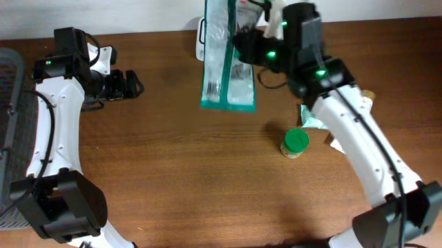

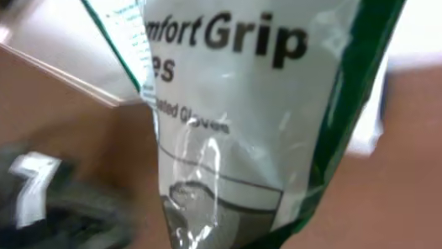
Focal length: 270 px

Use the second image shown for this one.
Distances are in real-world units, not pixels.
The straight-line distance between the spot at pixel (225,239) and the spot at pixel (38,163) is 0.33 m.
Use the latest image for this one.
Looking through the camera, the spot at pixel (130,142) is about 0.79 m away.
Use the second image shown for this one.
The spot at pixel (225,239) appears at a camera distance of 0.06 m.
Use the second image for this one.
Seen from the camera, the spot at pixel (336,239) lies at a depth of 0.36 m.
